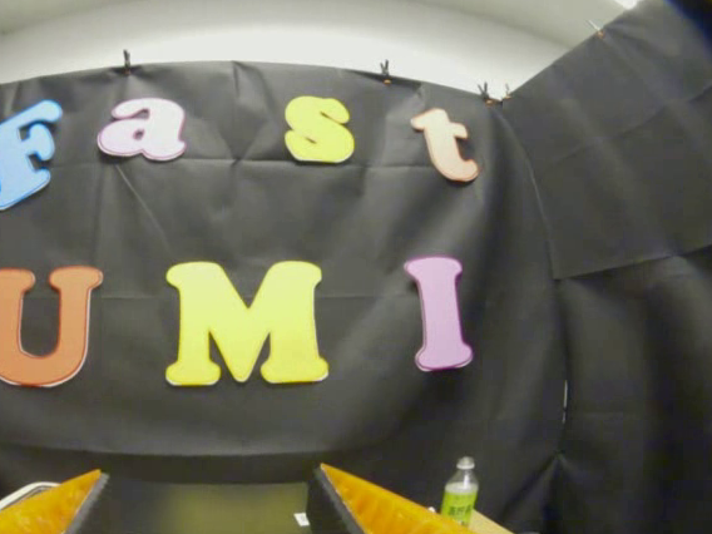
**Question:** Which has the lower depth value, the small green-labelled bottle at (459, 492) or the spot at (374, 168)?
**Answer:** the small green-labelled bottle at (459, 492)

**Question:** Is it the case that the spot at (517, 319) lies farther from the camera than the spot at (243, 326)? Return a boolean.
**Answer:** true

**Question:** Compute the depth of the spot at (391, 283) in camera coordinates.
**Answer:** 94.8 centimetres

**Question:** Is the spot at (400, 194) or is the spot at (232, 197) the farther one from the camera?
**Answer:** the spot at (400, 194)

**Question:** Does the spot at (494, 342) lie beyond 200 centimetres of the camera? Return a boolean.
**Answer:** false

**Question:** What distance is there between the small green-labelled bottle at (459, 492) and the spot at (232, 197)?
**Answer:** 84.2 centimetres

